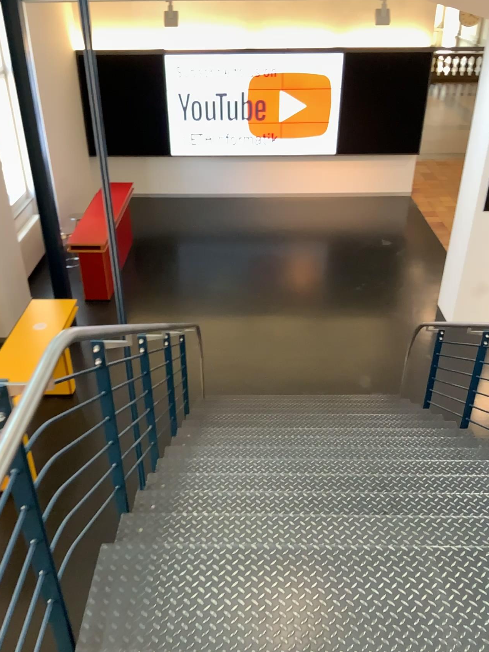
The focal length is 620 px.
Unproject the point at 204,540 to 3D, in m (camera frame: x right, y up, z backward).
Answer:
(-0.15, -0.82, -2.37)

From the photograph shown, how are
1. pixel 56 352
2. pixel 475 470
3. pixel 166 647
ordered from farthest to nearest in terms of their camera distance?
pixel 475 470 > pixel 166 647 > pixel 56 352

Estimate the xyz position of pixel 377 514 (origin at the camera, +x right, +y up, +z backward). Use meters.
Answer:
(0.56, -0.79, -2.63)

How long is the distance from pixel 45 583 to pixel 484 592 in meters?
1.38

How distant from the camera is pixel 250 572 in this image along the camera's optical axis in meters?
2.12

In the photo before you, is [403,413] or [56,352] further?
[403,413]

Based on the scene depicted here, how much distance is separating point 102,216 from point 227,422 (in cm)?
220

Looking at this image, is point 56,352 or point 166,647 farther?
point 166,647

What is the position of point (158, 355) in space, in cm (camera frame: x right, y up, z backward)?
(-55, -19, -389)

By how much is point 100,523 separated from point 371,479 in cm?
141

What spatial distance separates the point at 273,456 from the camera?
3.59 metres

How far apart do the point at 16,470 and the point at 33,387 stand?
12.1 inches

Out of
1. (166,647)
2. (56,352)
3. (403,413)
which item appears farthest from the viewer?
(403,413)

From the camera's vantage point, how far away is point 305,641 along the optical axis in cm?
188

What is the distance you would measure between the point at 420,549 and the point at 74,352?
4.85 ft

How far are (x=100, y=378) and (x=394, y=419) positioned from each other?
2.85 meters

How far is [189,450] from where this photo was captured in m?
3.75

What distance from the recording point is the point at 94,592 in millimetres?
2030

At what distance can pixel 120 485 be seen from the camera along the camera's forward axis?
8.91ft

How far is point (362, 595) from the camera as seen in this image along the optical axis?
2.02 m

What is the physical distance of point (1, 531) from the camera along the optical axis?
4.80 feet

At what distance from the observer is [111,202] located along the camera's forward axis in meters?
2.86
